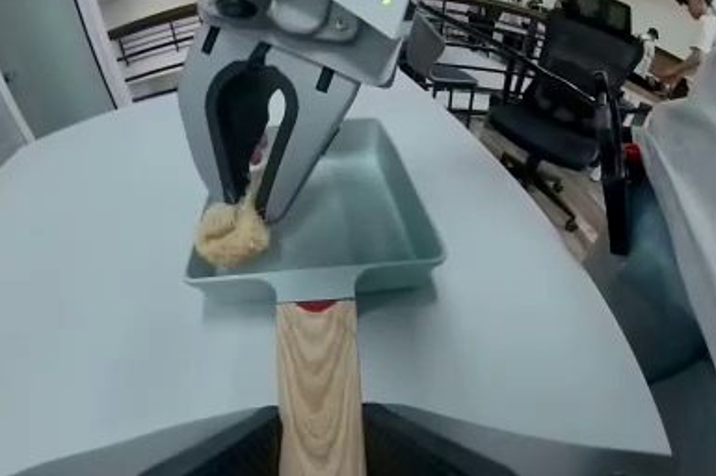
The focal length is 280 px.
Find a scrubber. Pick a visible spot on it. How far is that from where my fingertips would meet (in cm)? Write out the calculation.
Where the fingertips would meet: at (339, 397), depth ≈ 11.0 cm
Scrubber: at (231, 235), depth ≈ 15.7 cm
Forward = object depth - fingertip depth = 15.7 - 11.0 = 4.7 cm
Right of the fingertips ≈ -5.9 cm
Down from the fingertips ≈ -7.3 cm
Total distance = sqrt(forward^2 + right^2 + down^2) = sqrt(4.7^2 + (-5.9)^2 + (-7.3)^2) = 10.5 cm
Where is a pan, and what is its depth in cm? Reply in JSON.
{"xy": [372, 231], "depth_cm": 22.3}
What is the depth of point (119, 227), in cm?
24.5
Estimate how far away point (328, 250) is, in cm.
21.3
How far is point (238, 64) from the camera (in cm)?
11.7
